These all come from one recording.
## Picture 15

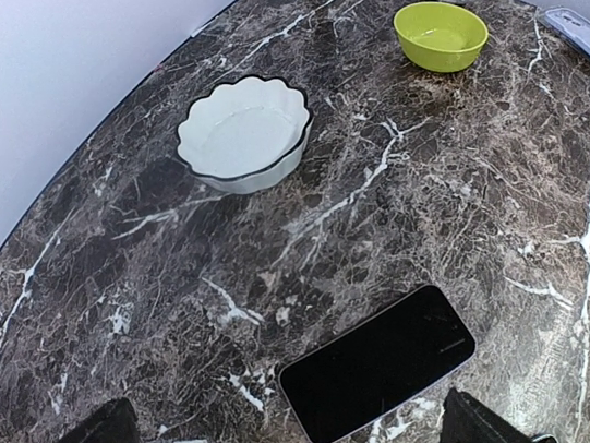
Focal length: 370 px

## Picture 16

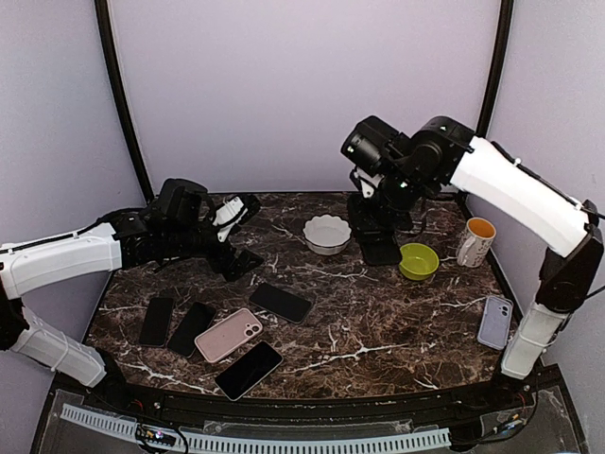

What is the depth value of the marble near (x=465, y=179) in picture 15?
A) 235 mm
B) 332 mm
B

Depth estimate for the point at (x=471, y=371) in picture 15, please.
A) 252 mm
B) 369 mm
A

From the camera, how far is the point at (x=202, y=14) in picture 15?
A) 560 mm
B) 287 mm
A

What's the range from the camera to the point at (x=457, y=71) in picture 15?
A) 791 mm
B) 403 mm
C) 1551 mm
B

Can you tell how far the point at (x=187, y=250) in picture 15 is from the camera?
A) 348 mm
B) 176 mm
A

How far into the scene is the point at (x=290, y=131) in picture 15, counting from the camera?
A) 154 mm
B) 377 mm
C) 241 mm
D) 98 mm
B

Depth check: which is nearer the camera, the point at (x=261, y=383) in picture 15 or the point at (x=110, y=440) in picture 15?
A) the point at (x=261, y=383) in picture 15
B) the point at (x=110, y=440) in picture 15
B

